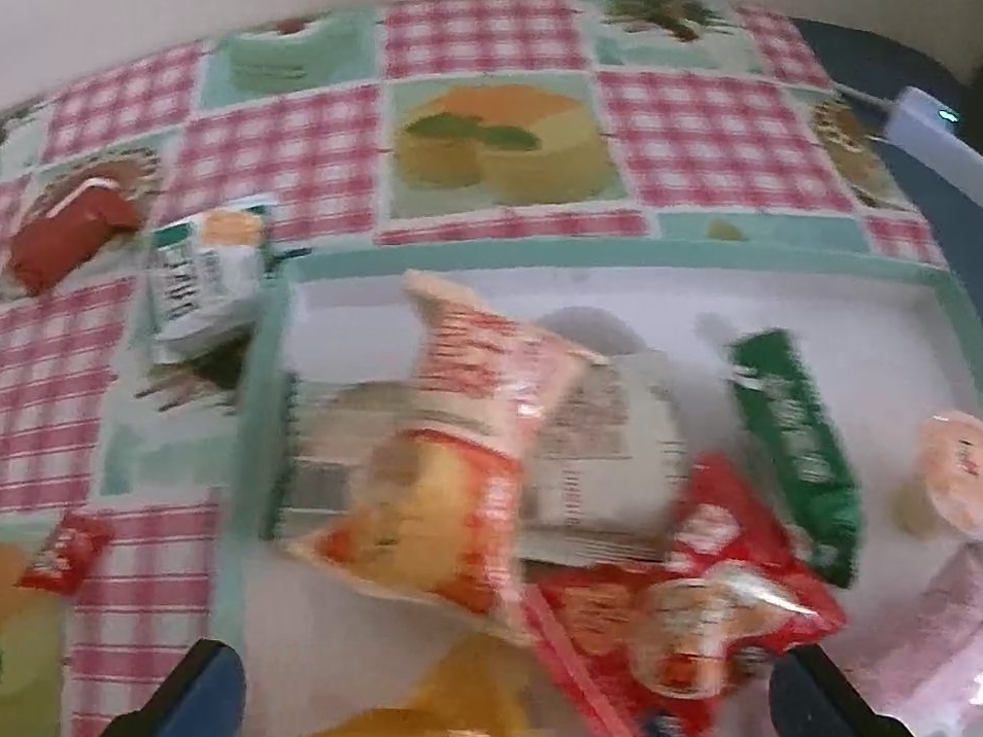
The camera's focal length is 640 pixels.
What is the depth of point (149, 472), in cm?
22.5
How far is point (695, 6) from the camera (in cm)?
35.0
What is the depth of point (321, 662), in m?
0.192
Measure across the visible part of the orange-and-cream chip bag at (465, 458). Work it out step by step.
True size: about 8.2 cm
Edge pixels: (407, 598), (524, 322)
Size in pixels = sqrt((524 - 407)^2 + (598 - 322)^2) = 300 px
